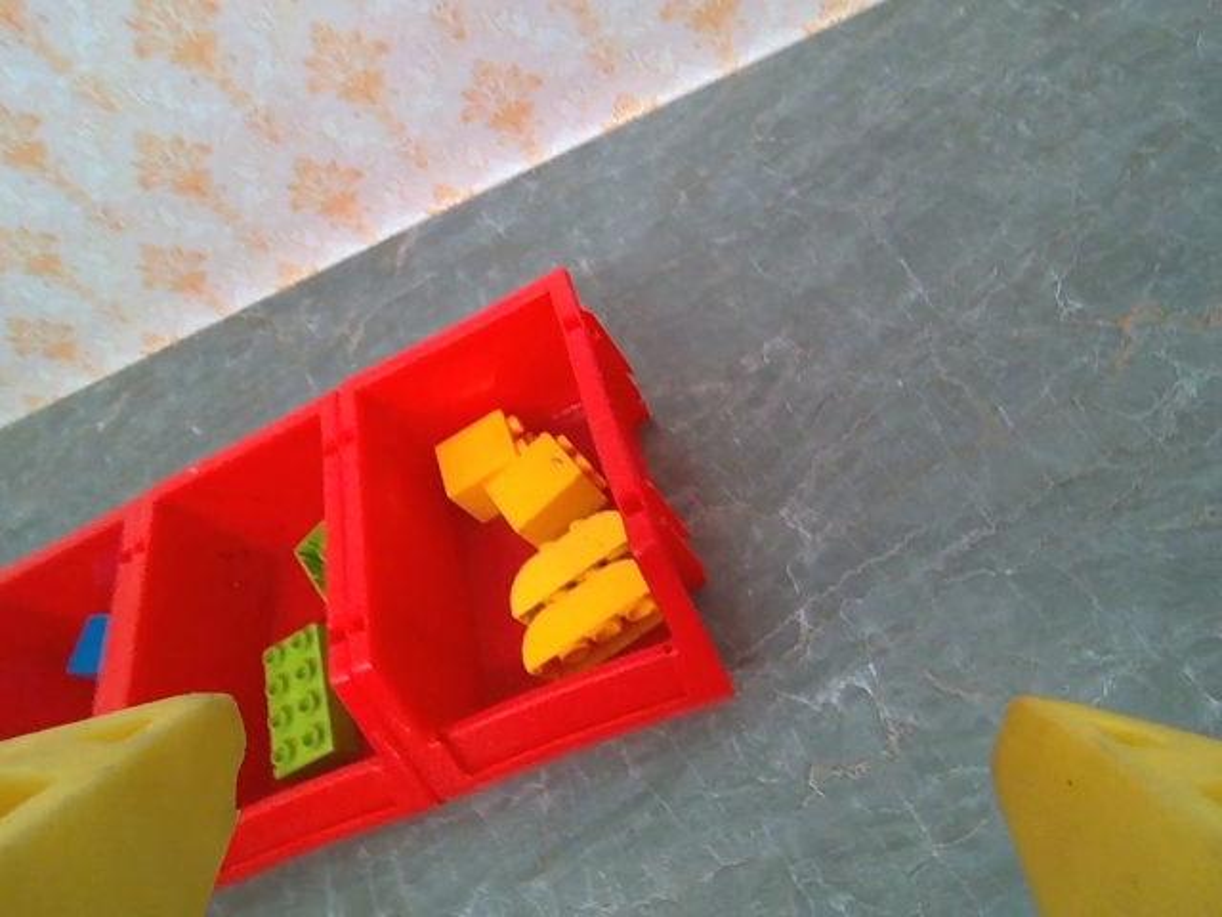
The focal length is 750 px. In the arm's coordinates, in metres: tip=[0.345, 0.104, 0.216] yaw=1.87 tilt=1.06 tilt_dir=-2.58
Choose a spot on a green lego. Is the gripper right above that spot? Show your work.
Green lego: pixel (312, 726)
Where the gripper would land: (872, 835)
Error right in the image ≈ -0.230 m
Error up in the image ≈ 0.048 m
Image right, in the arm's axes = (cos(yaw), sin(yaw)) = (cos(1.87), sin(1.87)) = (-0.295, 0.956)
Image up, in the arm's axes = (-sin(yaw), cos(yaw)) = (-0.956, -0.295)
Move = error right × image right + error up × image up = -0.230 × (-0.295, 0.956) + 0.048 × (-0.956, -0.295) = (0.022, -0.234) m
Target = tip + move = (0.345, 0.104) + (0.022, -0.234) = (0.367, -0.130) m
Distance to move = √(0.022² + (-0.234)²) = 0.235 m
Lined up (within 0.02 m)? 0.235 ≥ 0.02, so no
